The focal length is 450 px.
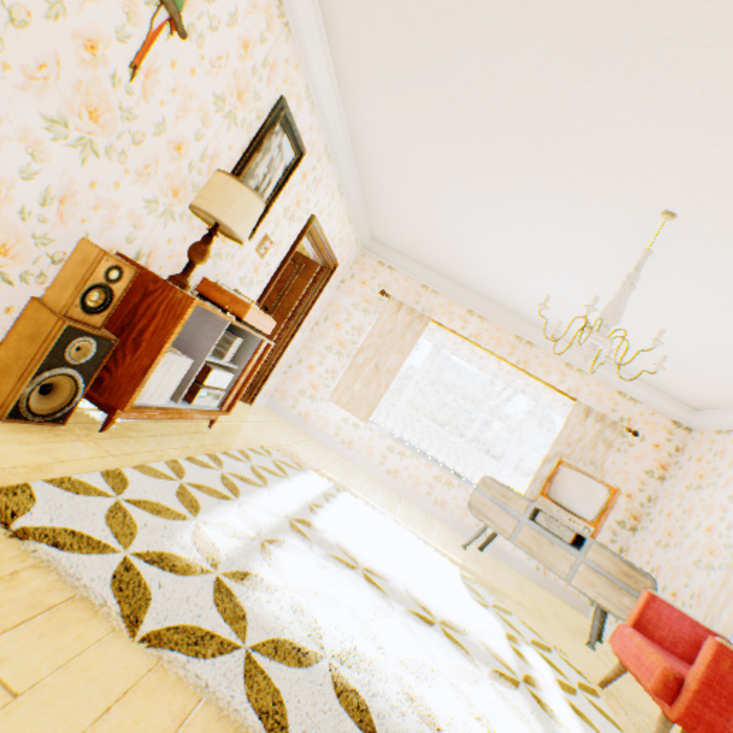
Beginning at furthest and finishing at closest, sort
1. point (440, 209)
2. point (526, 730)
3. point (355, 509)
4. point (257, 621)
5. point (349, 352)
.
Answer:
point (349, 352) > point (440, 209) > point (355, 509) > point (526, 730) > point (257, 621)

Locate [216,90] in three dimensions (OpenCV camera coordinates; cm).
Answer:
(-98, -179, 284)

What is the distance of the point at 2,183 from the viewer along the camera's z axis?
201cm

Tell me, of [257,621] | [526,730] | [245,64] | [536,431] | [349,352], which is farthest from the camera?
[536,431]

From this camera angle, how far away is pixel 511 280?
5.78 meters

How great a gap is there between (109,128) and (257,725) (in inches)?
108

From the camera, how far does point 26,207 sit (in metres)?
2.17

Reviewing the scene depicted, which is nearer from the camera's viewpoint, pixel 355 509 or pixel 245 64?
pixel 245 64

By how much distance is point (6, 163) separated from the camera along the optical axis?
1980mm

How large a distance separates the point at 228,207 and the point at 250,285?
75.3 inches

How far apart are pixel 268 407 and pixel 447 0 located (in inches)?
227

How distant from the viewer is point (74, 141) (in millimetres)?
2201

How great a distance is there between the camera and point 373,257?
7325mm

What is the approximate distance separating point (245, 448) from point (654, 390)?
18.7 ft

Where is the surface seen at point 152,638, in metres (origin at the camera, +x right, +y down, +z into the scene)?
(-0.67, 0.85, 1.44)

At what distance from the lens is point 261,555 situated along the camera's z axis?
238cm

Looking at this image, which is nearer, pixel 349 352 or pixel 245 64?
pixel 245 64

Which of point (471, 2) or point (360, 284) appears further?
point (360, 284)

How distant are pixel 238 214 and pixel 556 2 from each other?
6.75 feet

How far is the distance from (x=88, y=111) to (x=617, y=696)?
18.0 feet

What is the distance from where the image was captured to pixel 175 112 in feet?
8.70

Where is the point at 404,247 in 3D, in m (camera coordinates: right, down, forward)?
(0.57, -1.81, 6.82)

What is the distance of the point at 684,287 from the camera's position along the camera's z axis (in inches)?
154
